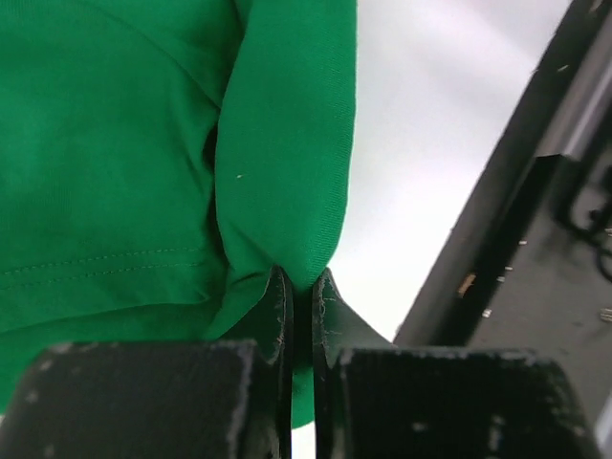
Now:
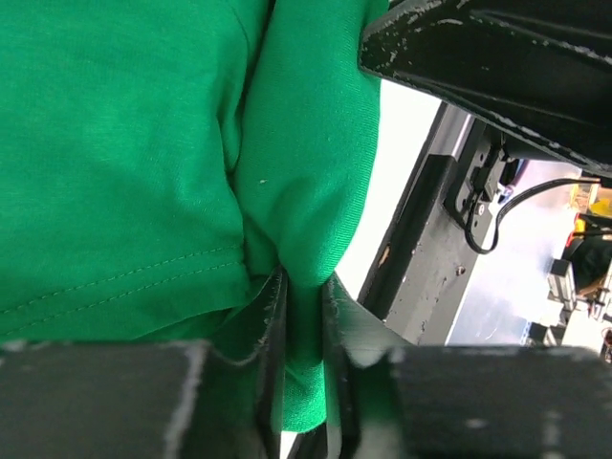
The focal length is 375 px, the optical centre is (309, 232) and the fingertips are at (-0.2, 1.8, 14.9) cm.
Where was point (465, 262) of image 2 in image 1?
[608, 303]
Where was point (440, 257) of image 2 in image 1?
[560, 292]
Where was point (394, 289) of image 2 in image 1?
[472, 325]
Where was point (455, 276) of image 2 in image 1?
[602, 324]
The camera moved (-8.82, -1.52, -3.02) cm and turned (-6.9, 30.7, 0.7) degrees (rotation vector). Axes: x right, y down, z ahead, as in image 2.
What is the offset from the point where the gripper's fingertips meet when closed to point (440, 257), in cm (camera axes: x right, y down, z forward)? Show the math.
In image 1: (560, 292)
Lens distortion: small
Corrected for the turn = (560, 292) rotated by (6.9, -30.7, -0.7) degrees = (328, 238)
Parallax in x = 328 − 440 = -112 px
Pixels from centre = 328 − 309 = 19 px
Depth = (focal length × move right − pixels from centre × move ahead) ÷ parallax = (375 × (-8.82) − 19 × (-3.02)) ÷ (-112) = (-3307.5 − (-57.38)) ÷ (-112) = -3250.12 ÷ (-112) = 29.0 cm
Right of the camera = (x − centre x) × depth ÷ focal length = (440 − 309) × 29.0 ÷ 375 = 10.1 cm
Down from the camera = (y − centre y) × depth ÷ focal length = (257 − 232) × 29.0 ÷ 375 = 1.9 cm
Offset = (right, down, depth) − fingertips = (10.1, 1.9, 29.0) − (-0.2, 1.8, 14.9) = (10.3, 0.1, 14.1) cm
Between the fingers? no
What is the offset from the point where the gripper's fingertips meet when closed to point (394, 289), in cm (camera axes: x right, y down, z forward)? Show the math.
In image 1: (472, 325)
Lens distortion: small
Corrected for the turn = (472, 325) rotated by (6.9, -30.7, -0.7) degrees = (261, 272)
Parallax in x = 261 − 394 = -133 px
Pixels from centre = 261 − 309 = -48 px
Depth = (focal length × move right − pixels from centre × move ahead) ÷ parallax = (375 × (-8.82) − (-48) × (-3.02)) ÷ (-133) = (-3307.5 − 144.96) ÷ (-133) = -3452.46 ÷ (-133) = 26.0 cm
Right of the camera = (x − centre x) × depth ÷ focal length = (394 − 309) × 26.0 ÷ 375 = 5.9 cm
Down from the camera = (y − centre y) × depth ÷ focal length = (289 − 232) × 26.0 ÷ 375 = 4.0 cm
Offset = (right, down, depth) − fingertips = (5.9, 4.0, 26.0) − (-0.2, 1.8, 14.9) = (6.1, 2.2, 11.1) cm
Between the fingers? no
